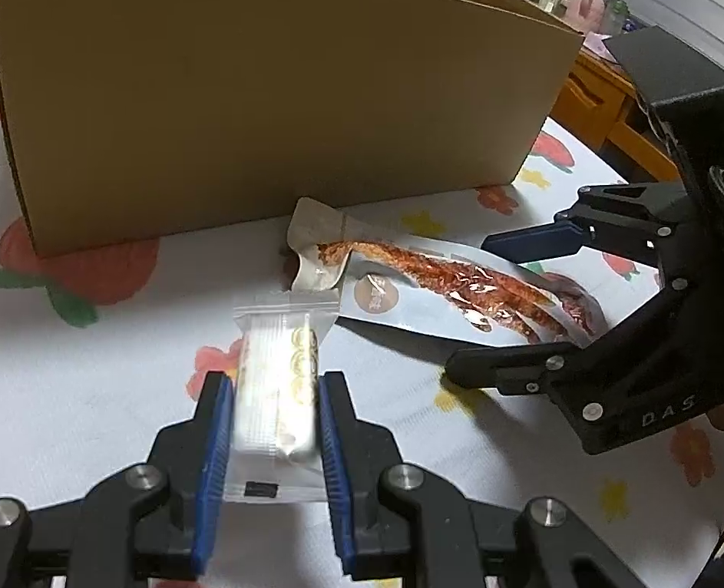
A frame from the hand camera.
Q1. What distance separates point (93, 285) from the camera? (Unit: cm) Answer in JSON.
A1. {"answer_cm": 17.3}

Q2. For this image, determine the depth of point (378, 18). (Unit: cm) Answer in JSON.
A2. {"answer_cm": 16.4}

Q3. distance camera point (206, 392)
(Unit: cm) Answer in JSON.
A3. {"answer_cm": 10.8}

Q4. How much depth separates point (102, 76) from point (556, 309)? (Unit: cm) Answer in JSON.
A4. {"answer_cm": 9.3}

Q5. I'd like the distance from the camera to point (38, 66). (Unit: cm) Answer in JSON.
A5. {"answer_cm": 11.1}

Q6. What is the Euclidean distance between point (93, 285) and point (38, 66)? (Unit: cm) Answer in JSON.
A6. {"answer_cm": 9.5}

Q7. How far from the camera would you say point (560, 300) is? (Unit: cm) Answer in JSON.
A7. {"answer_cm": 23.0}

Q8. Taking depth into account, what's the distance between point (560, 300) and point (556, 309)? (Unit: cm) Answer in JSON.
A8. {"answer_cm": 1.2}

